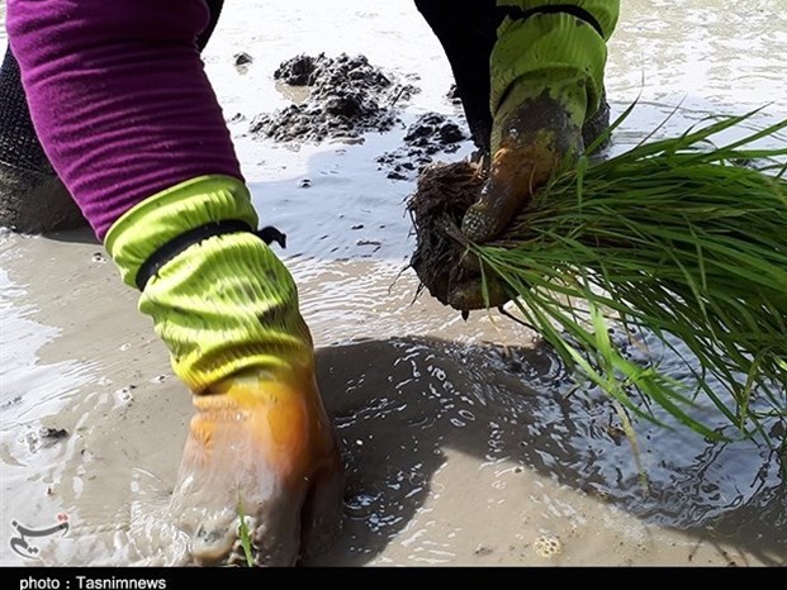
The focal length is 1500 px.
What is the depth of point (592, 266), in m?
1.246
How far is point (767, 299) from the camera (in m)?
1.184
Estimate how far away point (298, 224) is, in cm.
165.0
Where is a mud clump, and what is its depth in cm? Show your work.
Pixel: (333, 100)
Endpoints: (251, 120), (416, 86)
Size in the image = sqrt((416 - 251)^2 + (120 - 86)^2) = 168 px
Real size: about 22.0 cm
Depth = focal length * real size / size in the image = 1500 * 22.0 / 168 = 196.4 cm
